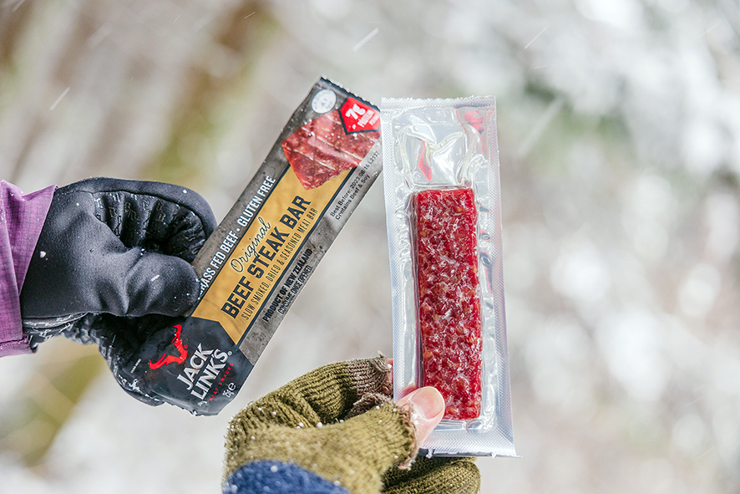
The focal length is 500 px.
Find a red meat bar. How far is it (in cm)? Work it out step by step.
Pixel: (449, 298)
Endpoints: (443, 190), (458, 419)
Span in the image = √((458 − 443)² + (419 − 190)²) = 229 px
Actual span ≈ 10.5 cm
Depth = focal length × actual span / span in the image = 500 × 10.5 / 229 = 22.9 cm
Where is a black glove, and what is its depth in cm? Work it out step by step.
Pixel: (114, 267)
Endpoints: (34, 345), (179, 186)
Span in the image = √((179 − 34)² + (345 − 186)²) = 215 px
Actual span ≈ 9.8 cm
Depth = focal length × actual span / span in the image = 500 × 9.8 / 215 = 22.8 cm
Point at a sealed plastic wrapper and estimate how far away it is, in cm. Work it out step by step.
Pixel: (448, 267)
Endpoints: (431, 99), (466, 453)
Span in the image = √((466 − 431)² + (453 − 99)²) = 356 px
Actual span ≈ 16.7 cm
Depth = focal length × actual span / span in the image = 500 × 16.7 / 356 = 23.5 cm
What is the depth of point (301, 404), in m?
0.21
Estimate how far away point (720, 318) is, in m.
0.33
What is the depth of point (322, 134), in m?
0.24
